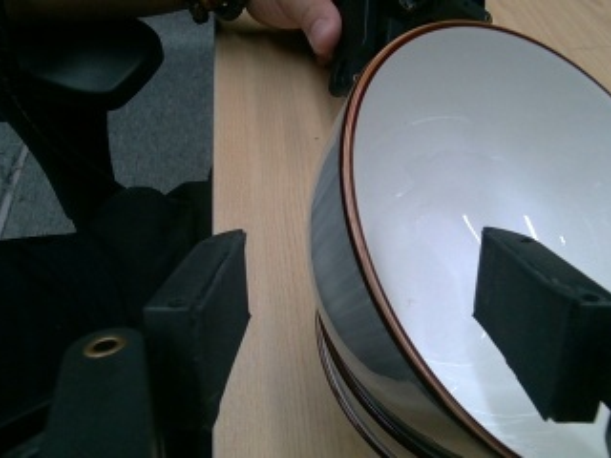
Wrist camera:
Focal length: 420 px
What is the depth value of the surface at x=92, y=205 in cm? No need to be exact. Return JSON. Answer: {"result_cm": 41}
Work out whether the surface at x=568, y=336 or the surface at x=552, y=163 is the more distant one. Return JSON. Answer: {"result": "surface at x=552, y=163"}
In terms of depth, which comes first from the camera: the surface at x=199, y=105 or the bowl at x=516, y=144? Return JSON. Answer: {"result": "bowl at x=516, y=144"}
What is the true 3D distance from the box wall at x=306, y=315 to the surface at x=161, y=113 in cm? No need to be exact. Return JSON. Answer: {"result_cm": null}
